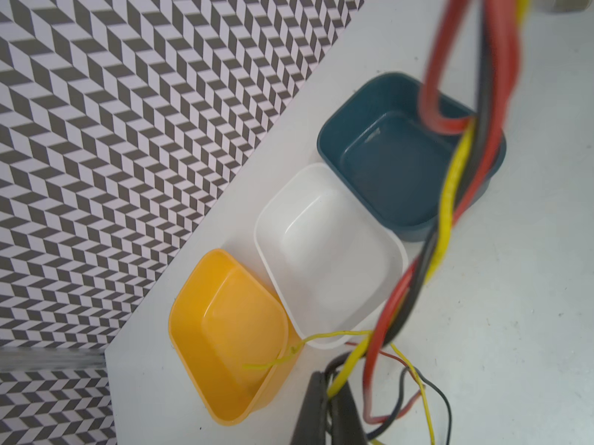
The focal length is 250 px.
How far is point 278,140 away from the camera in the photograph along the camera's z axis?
57.1 centimetres

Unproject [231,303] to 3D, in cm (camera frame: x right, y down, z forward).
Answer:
(-11.3, 13.7, 44.5)

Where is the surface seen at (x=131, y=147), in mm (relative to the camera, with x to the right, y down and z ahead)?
(-307, -129, 521)

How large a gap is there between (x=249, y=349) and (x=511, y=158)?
447 mm

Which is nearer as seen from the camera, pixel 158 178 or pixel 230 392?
pixel 230 392

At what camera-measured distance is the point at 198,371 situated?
1.250ft

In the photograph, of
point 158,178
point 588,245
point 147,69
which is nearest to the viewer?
point 588,245

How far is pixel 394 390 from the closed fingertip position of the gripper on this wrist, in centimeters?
24.1

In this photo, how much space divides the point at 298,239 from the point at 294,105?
1.053 ft

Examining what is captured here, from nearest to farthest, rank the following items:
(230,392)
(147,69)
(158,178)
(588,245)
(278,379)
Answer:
(588,245), (278,379), (230,392), (147,69), (158,178)

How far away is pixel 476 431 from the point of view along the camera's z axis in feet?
0.711

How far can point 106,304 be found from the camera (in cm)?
62.2

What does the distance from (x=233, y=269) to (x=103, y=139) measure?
31.2 centimetres

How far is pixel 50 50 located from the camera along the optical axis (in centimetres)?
41.7

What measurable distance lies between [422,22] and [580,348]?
529 millimetres

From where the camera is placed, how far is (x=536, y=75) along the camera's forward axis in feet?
1.065

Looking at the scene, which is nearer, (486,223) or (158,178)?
(486,223)

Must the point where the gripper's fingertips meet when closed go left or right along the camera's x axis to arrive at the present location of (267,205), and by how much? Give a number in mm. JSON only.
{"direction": "left", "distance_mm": 56}

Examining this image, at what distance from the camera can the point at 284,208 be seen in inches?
17.53

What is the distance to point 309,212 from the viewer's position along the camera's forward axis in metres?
0.436

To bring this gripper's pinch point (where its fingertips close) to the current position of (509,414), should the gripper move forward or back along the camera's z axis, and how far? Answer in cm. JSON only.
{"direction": "forward", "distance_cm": 12.0}

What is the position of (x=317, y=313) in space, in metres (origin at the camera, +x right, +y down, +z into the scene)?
(0.031, 0.125, 0.353)

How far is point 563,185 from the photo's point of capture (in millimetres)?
261

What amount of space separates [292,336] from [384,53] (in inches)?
20.14

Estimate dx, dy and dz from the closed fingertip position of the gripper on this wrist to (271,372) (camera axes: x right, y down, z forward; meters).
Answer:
(-0.042, 0.127, 0.229)

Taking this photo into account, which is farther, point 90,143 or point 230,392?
point 90,143

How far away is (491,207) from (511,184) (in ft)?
0.119
